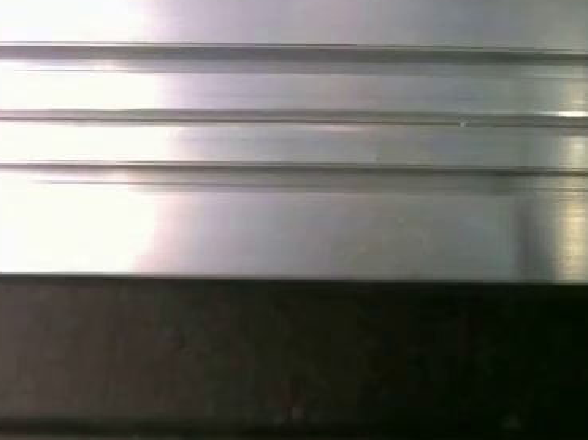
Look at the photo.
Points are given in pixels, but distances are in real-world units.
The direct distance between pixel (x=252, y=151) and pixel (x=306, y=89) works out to 0.03 m.
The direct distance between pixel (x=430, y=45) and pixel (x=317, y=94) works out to 0.04 m.
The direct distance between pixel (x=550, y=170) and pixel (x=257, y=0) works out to 0.12 m.
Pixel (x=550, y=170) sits 0.21 m from the camera.
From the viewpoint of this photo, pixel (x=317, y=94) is 0.22 m away.
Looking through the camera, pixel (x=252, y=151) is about 0.22 m away.
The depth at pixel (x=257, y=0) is 0.22 m.
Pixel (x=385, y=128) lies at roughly 0.22 m from the camera.
